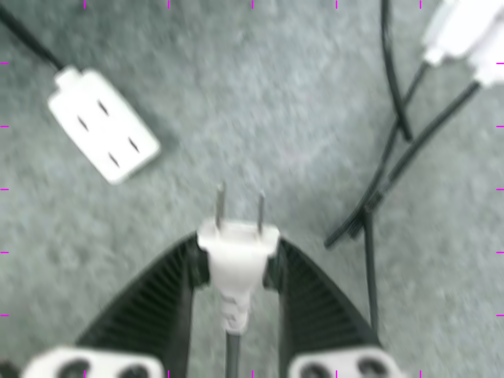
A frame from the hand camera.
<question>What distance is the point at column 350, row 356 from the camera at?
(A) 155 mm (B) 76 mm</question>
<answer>B</answer>
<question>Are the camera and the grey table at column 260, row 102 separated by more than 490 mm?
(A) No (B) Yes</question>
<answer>A</answer>
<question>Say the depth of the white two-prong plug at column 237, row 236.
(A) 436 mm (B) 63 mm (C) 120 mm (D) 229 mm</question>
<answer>C</answer>
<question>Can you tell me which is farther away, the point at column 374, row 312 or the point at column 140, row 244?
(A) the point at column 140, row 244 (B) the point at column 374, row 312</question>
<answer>B</answer>
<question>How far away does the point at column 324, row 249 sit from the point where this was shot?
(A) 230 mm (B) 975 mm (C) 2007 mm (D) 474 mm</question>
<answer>A</answer>
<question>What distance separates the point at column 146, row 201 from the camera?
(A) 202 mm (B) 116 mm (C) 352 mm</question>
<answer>A</answer>
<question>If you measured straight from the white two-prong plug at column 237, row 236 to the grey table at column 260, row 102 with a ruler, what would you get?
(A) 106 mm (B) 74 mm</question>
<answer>A</answer>
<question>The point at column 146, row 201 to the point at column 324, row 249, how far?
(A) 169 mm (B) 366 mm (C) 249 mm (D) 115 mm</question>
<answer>D</answer>
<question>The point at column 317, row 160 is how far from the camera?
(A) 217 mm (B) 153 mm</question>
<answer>A</answer>
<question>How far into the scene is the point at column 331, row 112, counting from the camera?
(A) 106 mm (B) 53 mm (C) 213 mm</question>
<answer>C</answer>
